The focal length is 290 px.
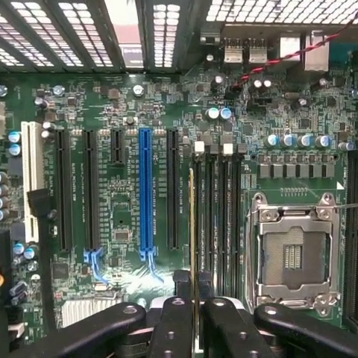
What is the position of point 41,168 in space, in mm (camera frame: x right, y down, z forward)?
(-101, -7, 215)

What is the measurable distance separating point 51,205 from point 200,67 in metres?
0.15

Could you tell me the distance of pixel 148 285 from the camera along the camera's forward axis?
9.00 inches

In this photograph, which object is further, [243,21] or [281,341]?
[243,21]

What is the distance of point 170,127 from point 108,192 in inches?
2.69

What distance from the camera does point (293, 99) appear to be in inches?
9.02

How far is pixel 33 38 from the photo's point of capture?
0.16 meters

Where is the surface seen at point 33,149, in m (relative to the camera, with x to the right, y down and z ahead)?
(-0.102, -0.021, 0.204)

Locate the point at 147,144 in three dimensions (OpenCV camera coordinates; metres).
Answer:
(-0.023, -0.025, 0.214)

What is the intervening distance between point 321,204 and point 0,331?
25.1 centimetres

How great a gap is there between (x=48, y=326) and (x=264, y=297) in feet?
0.56

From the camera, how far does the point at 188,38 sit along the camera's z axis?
16.3 cm

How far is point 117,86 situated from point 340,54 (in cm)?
17.0

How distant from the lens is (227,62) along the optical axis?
0.21 meters

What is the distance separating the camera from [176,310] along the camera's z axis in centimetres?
10.3

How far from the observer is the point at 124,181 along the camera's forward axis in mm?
223

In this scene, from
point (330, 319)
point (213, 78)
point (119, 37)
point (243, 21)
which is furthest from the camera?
point (330, 319)

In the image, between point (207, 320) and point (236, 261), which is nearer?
point (207, 320)

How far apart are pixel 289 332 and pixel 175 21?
138mm

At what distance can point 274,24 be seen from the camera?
0.621 ft

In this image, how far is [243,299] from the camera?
23.3cm

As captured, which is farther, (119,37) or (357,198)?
(357,198)

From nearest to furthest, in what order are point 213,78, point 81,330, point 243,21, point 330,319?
point 81,330
point 243,21
point 213,78
point 330,319
